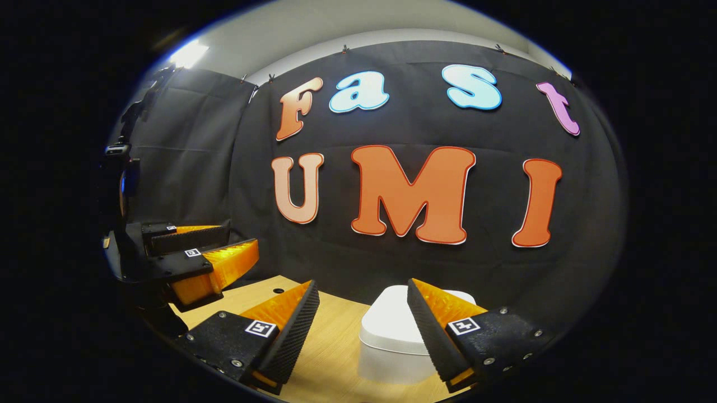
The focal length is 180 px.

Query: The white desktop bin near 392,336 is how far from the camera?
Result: 0.197m
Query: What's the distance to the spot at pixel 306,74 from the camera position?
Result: 0.595m
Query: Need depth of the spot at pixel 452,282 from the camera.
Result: 0.453m
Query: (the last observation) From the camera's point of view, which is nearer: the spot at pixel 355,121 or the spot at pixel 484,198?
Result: The spot at pixel 484,198
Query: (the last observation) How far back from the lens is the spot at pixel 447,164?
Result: 0.417m
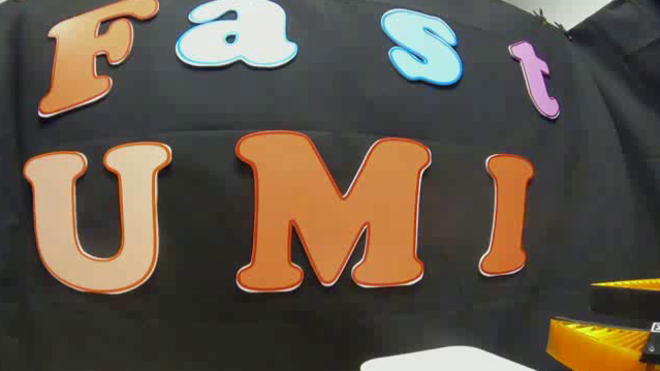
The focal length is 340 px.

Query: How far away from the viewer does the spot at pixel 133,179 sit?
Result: 0.359m
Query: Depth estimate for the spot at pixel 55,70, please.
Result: 0.338m
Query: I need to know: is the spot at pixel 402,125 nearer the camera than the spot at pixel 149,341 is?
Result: No
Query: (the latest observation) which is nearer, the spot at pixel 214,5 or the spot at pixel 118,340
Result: The spot at pixel 118,340
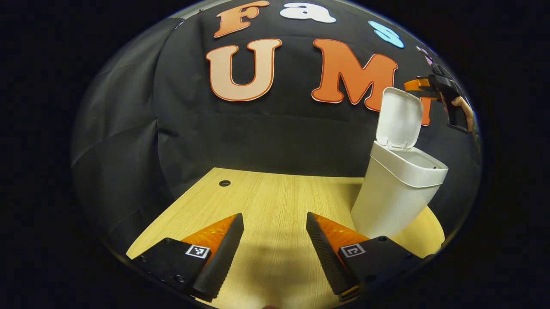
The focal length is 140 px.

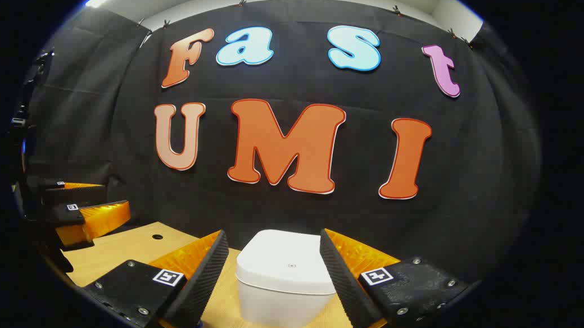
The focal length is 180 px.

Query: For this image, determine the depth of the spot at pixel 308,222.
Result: 0.559m
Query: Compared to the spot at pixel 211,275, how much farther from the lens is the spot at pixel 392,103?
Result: 0.388m
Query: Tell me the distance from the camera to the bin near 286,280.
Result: 0.222m
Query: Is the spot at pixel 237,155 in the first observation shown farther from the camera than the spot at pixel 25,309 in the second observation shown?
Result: Yes
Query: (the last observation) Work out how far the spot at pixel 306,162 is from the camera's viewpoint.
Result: 0.530m
